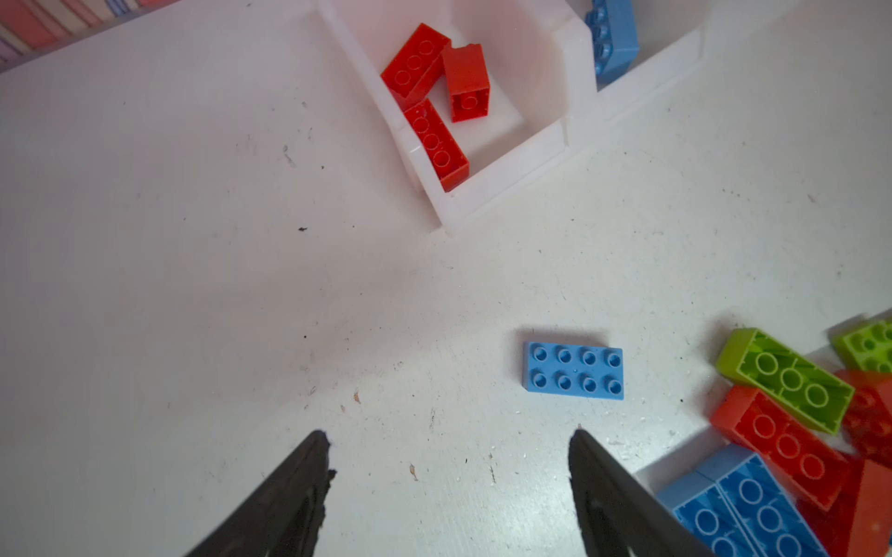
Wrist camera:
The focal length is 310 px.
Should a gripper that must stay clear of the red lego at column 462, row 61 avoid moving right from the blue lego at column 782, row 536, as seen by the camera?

no

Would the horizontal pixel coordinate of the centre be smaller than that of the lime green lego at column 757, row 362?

yes

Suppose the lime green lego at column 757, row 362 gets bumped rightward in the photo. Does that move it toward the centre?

no

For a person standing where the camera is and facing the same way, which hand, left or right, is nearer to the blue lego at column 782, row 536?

right

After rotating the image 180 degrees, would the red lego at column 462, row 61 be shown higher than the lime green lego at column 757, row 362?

no

